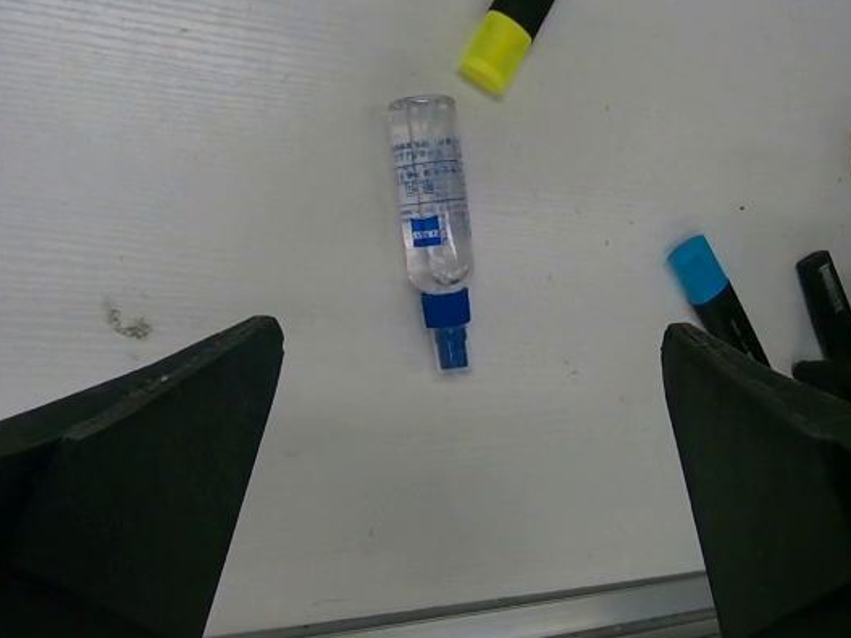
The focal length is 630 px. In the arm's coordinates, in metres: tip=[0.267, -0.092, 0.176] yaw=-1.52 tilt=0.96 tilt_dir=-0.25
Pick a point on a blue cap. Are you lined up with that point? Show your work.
Blue cap: at (446, 310)
Where the gripper would land if lowered straight down: (344, 300)
Offset right in the picture ≈ 0.043 m
Offset up in the picture ≈ -0.005 m
Picture right, in the arm's axes = (cos(yaw), sin(yaw)) = (cos(-1.52), sin(-1.52)) = (0.051, -0.999)
Picture up, in the arm's axes = (-sin(yaw), cos(yaw)) = (0.999, 0.051)
Move = offset right × picture right + offset up × picture up = 0.043 × (0.051, -0.999) + (-0.005) × (0.999, 0.051) = (-0.003, -0.043) m
Target = tip + move = (0.267, -0.092) + (-0.003, -0.043) = (0.264, -0.135) m
Distance to move = √((-0.003)² + (-0.043)²) = 0.043 m
Lined up (within 0.02 m)? 0.043 ≥ 0.02, so no
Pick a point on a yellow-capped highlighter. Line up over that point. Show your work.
Yellow-capped highlighter: at (522, 0)
Where the gripper would land if lowered straight down: (344, 300)
Offset right in the picture ≈ 0.082 m
Offset up in the picture ≈ 0.148 m
Picture right, in the arm's axes = (cos(yaw), sin(yaw)) = (cos(-1.52), sin(-1.52)) = (0.051, -0.999)
Picture up, in the arm's axes = (-sin(yaw), cos(yaw)) = (0.999, 0.051)
Move = offset right × picture right + offset up × picture up = 0.082 × (0.051, -0.999) + 0.148 × (0.999, 0.051) = (0.152, -0.074) m
Target = tip + move = (0.267, -0.092) + (0.152, -0.074) = (0.419, -0.166) m
Distance to move = √(0.152² + (-0.074)²) = 0.169 m
Lined up to begin with (within 0.02 m)? 0.169 ≥ 0.02, so no
